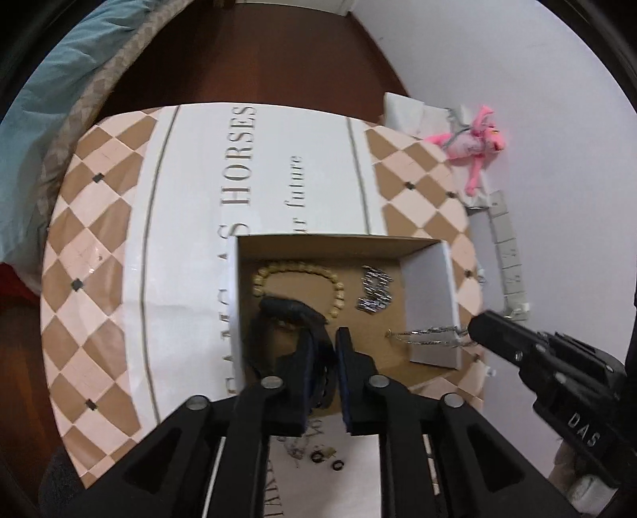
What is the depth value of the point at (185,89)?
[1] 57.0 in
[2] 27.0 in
2
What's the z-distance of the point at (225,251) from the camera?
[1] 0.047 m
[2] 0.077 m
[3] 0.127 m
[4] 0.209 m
4
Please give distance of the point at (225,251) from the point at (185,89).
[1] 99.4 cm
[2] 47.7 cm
1
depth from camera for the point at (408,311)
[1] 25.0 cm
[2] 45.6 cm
1
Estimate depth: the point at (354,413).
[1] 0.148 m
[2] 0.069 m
2
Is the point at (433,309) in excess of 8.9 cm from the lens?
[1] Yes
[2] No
1
